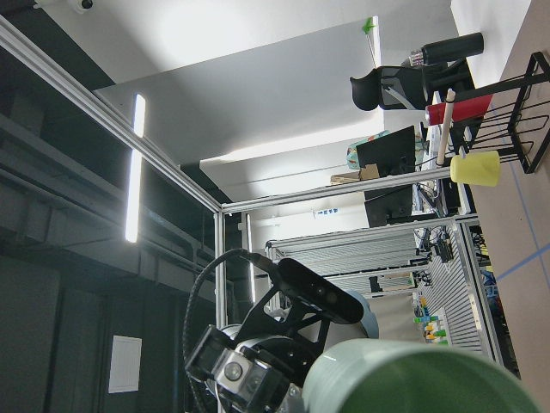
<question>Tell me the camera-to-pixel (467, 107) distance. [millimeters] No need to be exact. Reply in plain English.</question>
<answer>It's 1222 millimeters away.</answer>
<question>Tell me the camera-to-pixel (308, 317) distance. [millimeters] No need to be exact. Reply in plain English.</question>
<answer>It's 369 millimeters away.</answer>
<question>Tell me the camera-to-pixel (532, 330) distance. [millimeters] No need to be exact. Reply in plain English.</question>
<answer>It's 1000 millimeters away.</answer>
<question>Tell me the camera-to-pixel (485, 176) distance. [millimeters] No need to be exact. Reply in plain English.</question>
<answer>It's 815 millimeters away.</answer>
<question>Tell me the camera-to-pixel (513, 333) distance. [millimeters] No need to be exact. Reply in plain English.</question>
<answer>It's 1159 millimeters away.</answer>
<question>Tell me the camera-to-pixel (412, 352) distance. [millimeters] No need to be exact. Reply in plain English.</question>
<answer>It's 146 millimeters away.</answer>
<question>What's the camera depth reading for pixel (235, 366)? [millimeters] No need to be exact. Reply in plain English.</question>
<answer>It's 211 millimeters away.</answer>
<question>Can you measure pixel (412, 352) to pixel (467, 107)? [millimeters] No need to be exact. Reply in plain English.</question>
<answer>Around 1256 millimeters, point to point.</answer>
